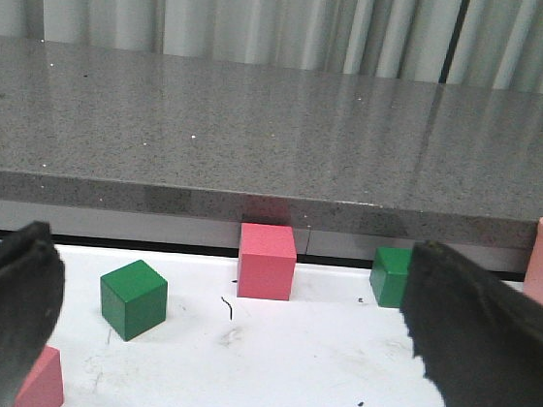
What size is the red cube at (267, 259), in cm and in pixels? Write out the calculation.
True span ≈ 8.1 cm
Edges: (264, 297), (270, 225)
Span in the image = √((270 - 264)² + (297 - 225)²) = 72 px
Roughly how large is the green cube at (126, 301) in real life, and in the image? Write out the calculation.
True span ≈ 7.5 cm
Edges: (102, 314), (166, 282)
Span in the image = √((166 - 102)² + (314 - 282)²) = 72 px
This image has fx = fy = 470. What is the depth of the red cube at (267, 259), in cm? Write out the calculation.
Distance from the camera = focal length · true span / span in the image = 470 · 8.1 / 72 = 52.9 cm
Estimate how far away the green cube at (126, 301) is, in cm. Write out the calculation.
Distance from the camera = focal length · true span / span in the image = 470 · 7.5 / 72 = 49.0 cm
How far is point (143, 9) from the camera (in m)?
1.11
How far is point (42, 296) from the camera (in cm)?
8.7
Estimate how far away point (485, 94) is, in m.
1.09
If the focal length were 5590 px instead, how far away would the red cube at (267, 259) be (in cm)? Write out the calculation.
Distance from the camera = focal length · true span / span in the image = 5590 · 8.1 / 72 = 628.9 cm
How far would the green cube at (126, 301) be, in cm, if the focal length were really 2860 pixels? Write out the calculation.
Distance from the camera = focal length · true span / span in the image = 2860 · 7.5 / 72 = 297.9 cm
